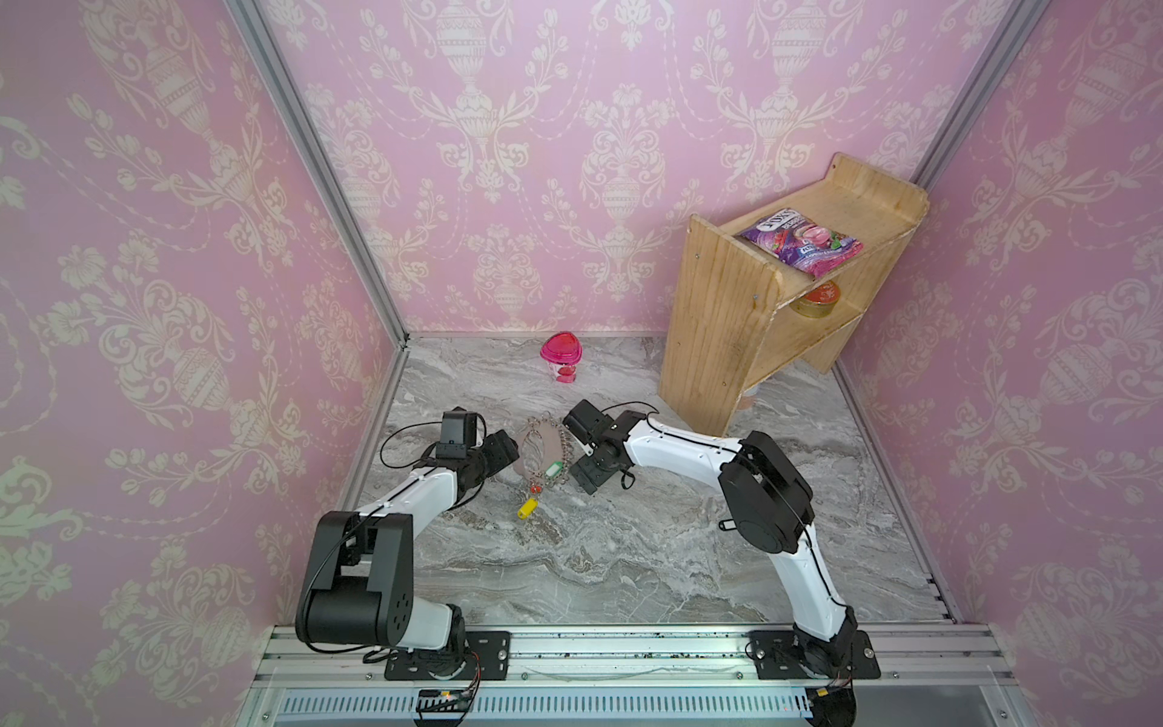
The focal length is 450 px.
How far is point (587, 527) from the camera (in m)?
0.890
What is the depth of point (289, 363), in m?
0.833
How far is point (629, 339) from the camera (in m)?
1.230
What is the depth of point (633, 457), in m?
0.691
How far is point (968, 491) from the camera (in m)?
0.811
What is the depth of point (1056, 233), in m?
0.677
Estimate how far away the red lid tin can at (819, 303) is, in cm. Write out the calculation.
Physical size ~ 10.1 cm
Opposite edges: (798, 315), (840, 291)
Size in pixels = sqrt((840 - 798)**2 + (315 - 291)**2) = 48 px
Depth = focal length * physical size / size in pixels = 450 * 10.1 / 48 = 94.7 cm
